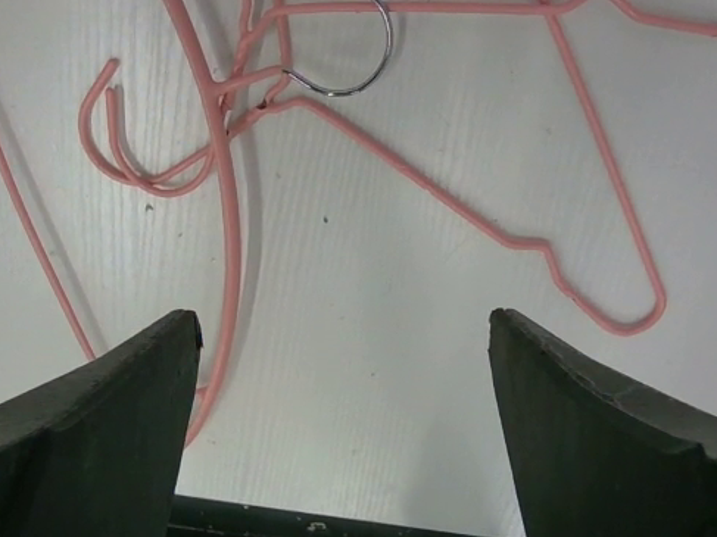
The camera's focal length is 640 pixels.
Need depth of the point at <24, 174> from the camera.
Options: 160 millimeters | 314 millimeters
314 millimeters
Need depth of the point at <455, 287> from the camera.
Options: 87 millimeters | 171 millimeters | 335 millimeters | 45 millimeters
335 millimeters
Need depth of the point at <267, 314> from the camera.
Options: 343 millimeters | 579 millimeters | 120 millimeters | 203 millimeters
343 millimeters
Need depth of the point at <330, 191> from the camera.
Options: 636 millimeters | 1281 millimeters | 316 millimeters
316 millimeters
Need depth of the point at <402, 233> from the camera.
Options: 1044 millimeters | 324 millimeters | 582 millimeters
324 millimeters
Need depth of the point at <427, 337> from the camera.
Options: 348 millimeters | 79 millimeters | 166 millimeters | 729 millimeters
348 millimeters
